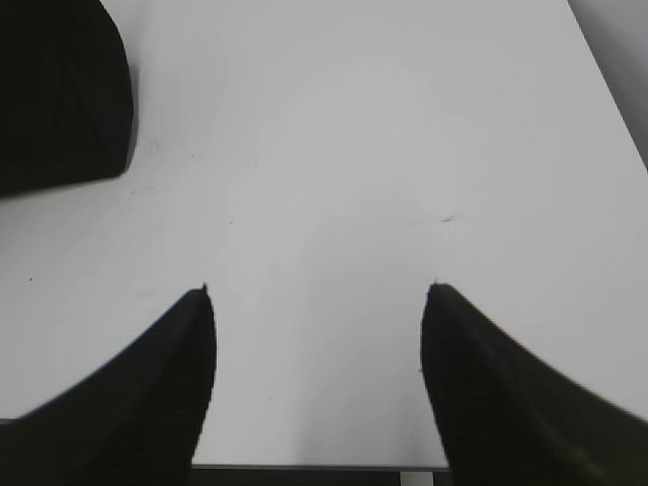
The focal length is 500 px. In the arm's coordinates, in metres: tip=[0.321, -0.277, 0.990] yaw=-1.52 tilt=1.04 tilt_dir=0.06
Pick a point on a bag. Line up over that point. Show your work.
Bag: at (61, 90)
Going straight down, the gripper lands at: (325, 479)
Offset right in the image ≈ -0.189 m
Offset up in the image ≈ 0.248 m
Image right, in the arm's axes = (cos(yaw), sin(yaw)) = (cos(-1.52), sin(-1.52)) = (0.051, -0.999)
Image up, in the arm's axes = (-sin(yaw), cos(yaw)) = (0.999, 0.051)
Move = offset right · image right + offset up · image up = -0.189 · (0.051, -0.999) + 0.248 · (0.999, 0.051) = (0.238, 0.201) m
Goal = tip + move = (0.321, -0.277) + (0.238, 0.201) = (0.559, -0.076) m
Distance to move = √(0.238² + 0.201²) = 0.312 m
Lined up before moving (within 0.02 m)? 0.312 ≥ 0.02, so no
